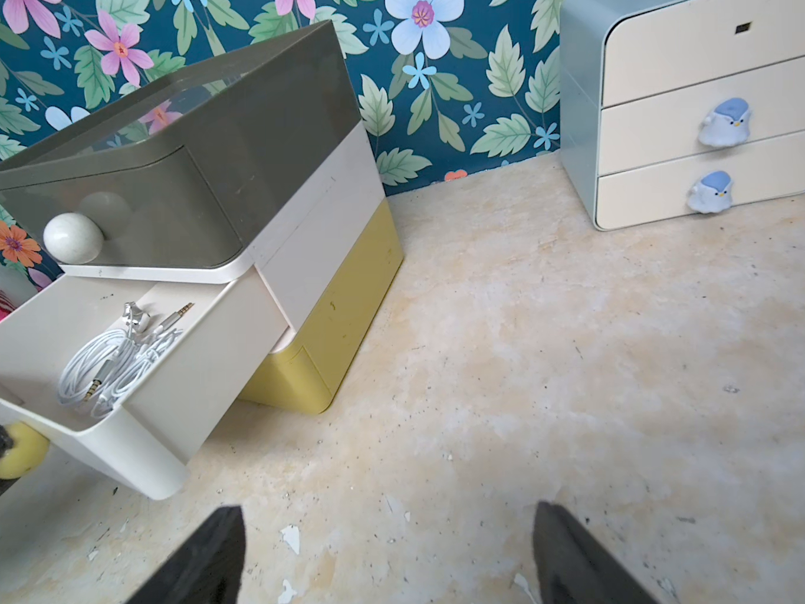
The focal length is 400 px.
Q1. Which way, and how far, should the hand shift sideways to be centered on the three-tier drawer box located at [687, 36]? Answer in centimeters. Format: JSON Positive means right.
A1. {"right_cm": 21.1}

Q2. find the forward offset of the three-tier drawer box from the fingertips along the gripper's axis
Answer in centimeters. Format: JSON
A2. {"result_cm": 26.1}

